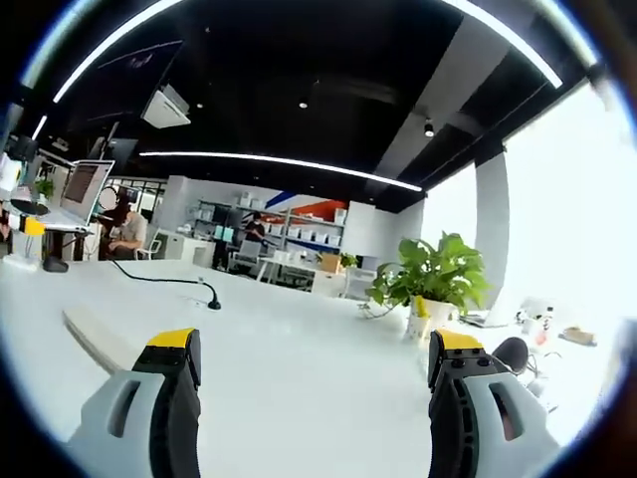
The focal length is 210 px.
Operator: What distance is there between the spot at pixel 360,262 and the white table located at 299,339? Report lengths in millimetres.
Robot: approx 3121 millimetres
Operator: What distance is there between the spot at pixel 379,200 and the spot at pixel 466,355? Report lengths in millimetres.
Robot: approx 5550 millimetres
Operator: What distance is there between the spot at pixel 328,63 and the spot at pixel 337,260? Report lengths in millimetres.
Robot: approx 2569 millimetres
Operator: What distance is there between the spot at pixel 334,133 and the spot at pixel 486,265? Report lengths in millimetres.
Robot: approx 2903 millimetres
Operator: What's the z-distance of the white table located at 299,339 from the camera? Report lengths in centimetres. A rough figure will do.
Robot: About 45 centimetres.
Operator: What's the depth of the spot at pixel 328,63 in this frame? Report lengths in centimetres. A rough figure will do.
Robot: Close to 167 centimetres.
